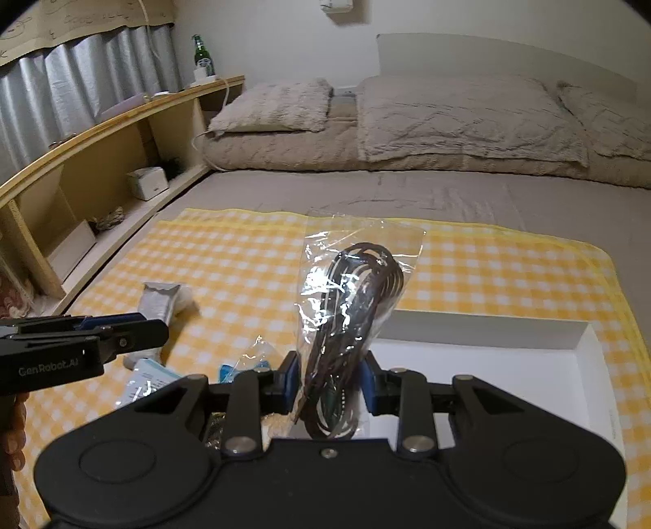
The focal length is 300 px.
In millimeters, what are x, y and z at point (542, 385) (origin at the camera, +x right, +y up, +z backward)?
(238, -116, -269)

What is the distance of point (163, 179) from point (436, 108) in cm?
83.8

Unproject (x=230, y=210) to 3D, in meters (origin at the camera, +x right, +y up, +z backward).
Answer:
(-0.239, 0.168, -0.671)

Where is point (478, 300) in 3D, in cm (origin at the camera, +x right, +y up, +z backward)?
(20.2, -2.5, -38.6)

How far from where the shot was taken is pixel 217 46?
92.4cm

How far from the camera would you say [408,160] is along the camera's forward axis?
75.0 cm

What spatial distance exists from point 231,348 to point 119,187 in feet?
2.656

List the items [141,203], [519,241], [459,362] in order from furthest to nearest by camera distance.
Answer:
[141,203] → [519,241] → [459,362]

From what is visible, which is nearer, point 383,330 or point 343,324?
point 343,324

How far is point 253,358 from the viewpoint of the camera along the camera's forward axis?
37.2 cm

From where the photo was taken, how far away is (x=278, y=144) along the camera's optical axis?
2.726 feet

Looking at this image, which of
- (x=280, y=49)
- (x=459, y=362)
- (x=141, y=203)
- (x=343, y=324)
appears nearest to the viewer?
(x=343, y=324)

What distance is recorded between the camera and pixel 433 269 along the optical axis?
448 millimetres

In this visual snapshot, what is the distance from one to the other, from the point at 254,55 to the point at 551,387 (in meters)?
1.372

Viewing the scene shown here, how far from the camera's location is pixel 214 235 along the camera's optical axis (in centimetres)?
60.5

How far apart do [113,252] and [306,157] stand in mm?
578

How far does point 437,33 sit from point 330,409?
1.201 metres

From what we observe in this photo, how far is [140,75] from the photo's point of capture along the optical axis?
0.795m

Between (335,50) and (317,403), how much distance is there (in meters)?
1.207

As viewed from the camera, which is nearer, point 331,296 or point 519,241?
point 331,296

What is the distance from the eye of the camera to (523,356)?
302 millimetres

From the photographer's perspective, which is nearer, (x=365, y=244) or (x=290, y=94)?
(x=365, y=244)

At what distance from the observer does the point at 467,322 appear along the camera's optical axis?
0.315 meters
